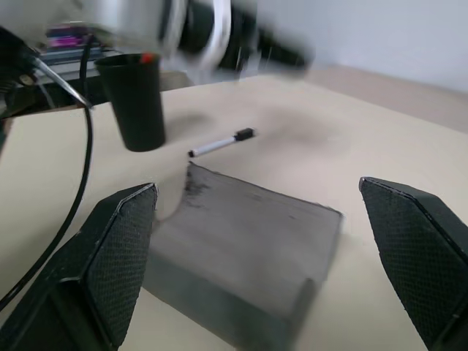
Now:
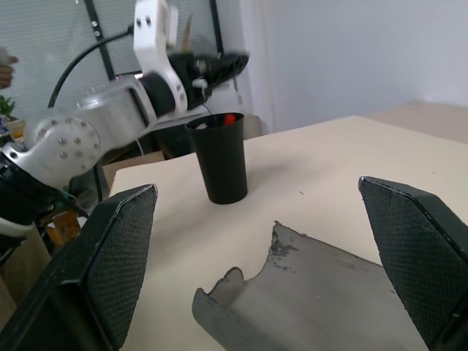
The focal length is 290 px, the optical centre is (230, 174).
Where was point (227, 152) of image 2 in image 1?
[143, 94]
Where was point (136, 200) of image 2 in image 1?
on the gripper
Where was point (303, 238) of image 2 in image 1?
[215, 176]
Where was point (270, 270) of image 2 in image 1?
[184, 210]
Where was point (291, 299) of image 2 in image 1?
[203, 233]
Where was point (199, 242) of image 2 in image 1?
[112, 187]
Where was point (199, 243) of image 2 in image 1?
[112, 189]
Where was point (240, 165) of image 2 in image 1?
[157, 110]
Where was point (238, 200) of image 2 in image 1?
[155, 148]
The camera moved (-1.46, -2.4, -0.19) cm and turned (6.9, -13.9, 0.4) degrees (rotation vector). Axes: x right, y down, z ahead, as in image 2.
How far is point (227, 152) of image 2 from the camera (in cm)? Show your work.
Match in image 1: (143, 94)
Lens distortion: small
Without the rotation = (143, 94) rotated by (-6.9, 13.9, -0.4) degrees = (217, 133)
Disparity in y = 133 - 152 = -19 px
Pixels from centre = 133 - 174 = -41 px
Depth = (focal length * move down - pixels from centre * move ahead) / disparity = (290 * (-2.4) - (-41) * (-0.19)) / (-19) = (-696 - 7.79) / (-19) = -703.79 / (-19) = 37.0 cm
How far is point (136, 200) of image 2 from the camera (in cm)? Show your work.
Match in image 1: it moves with the camera, so can't triangulate
Depth ~ 8.2 cm
